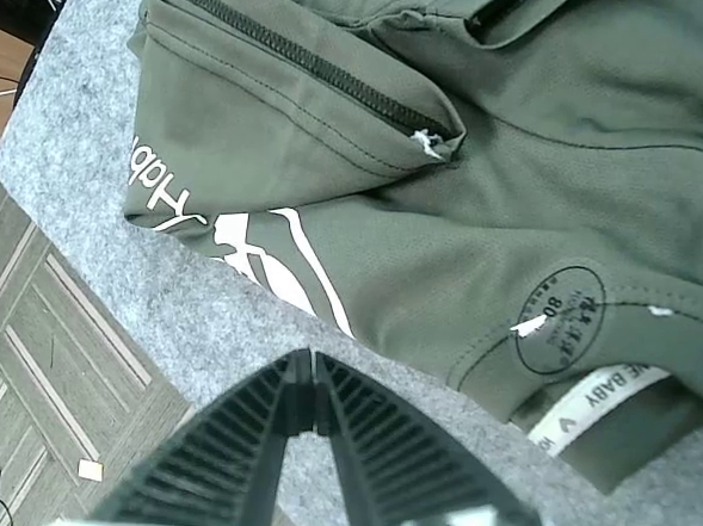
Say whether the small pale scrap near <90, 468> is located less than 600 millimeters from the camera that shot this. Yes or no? No.
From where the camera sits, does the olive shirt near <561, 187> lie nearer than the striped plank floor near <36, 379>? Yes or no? Yes.
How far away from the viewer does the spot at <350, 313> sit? 194 millimeters.
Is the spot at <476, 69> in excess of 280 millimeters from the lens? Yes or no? No.
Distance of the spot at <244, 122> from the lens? 213 millimeters.
